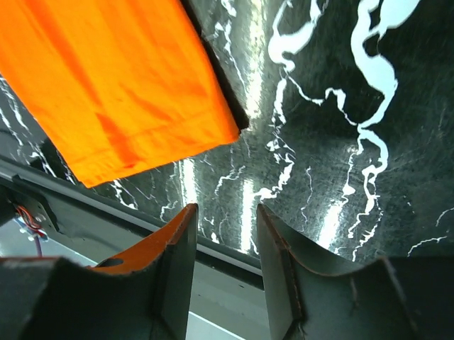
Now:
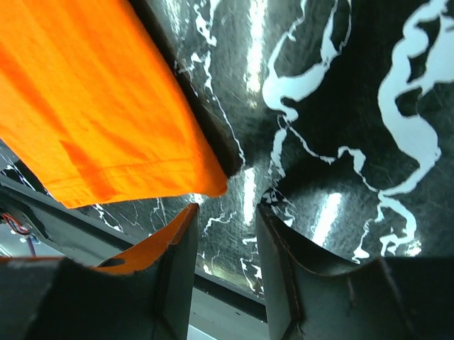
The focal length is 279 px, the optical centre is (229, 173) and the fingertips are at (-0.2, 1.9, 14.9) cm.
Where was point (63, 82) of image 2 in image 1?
[107, 57]
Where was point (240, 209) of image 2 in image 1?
[248, 162]
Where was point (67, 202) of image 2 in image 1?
[89, 180]
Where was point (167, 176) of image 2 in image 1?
[188, 133]
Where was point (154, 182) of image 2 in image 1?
[176, 141]
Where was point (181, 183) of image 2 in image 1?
[200, 137]
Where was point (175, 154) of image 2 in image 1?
[197, 109]
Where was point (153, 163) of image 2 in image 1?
[176, 123]
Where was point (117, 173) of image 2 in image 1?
[142, 138]
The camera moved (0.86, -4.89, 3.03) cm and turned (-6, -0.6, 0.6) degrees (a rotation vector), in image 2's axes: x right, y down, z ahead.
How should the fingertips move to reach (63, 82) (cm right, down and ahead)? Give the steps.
Same point in image 1: (107, 57)
Lens distortion: small
With the camera's turn undone = (107, 57) rotated by (6, 0.6, -0.6) degrees = (103, 23)
Disparity in y = 23 − 82 = -59 px
Pixels from centre = 23 − 173 = -150 px
Depth = (focal length × move down − pixels from centre × move ahead) ÷ disparity = (279 × (-4.89) − (-150) × 3.03) ÷ (-59) = (-1364.31 − (-454.5)) ÷ (-59) = -909.81 ÷ (-59) = 15.4 cm
Right of the camera ≈ -9.3 cm
Down from the camera ≈ -5.1 cm
Offset = (right, down, depth) − fingertips = (-9.3, -5.1, 15.4) − (-0.2, 1.9, 14.9) = (-9.1, -7.0, 0.5) cm
Between the fingers? no
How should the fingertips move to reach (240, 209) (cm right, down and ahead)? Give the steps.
Same point in image 1: (248, 162)
Lens distortion: small
With the camera's turn undone = (248, 162) rotated by (6, 0.6, -0.6) degrees = (251, 132)
Disparity in y = 132 − 209 = -77 px
Pixels from centre = 132 − 173 = -41 px
Depth = (focal length × move down − pixels from centre × move ahead) ÷ disparity = (279 × (-4.89) − (-41) × 3.03) ÷ (-77) = (-1364.31 − (-124.23)) ÷ (-77) = -1240.08 ÷ (-77) = 16.1 cm
Right of the camera = (x − centre x) × depth ÷ focal length = (240 − 229) × 16.1 ÷ 279 = 0.6 cm
Down from the camera = (y − centre y) × depth ÷ focal length = (209 − 173) × 16.1 ÷ 279 = 2.1 cm
Offset = (right, down, depth) − fingertips = (0.6, 2.1, 16.1) − (-0.2, 1.9, 14.9) = (0.8, 0.2, 1.2) cm
Between the fingers? maybe
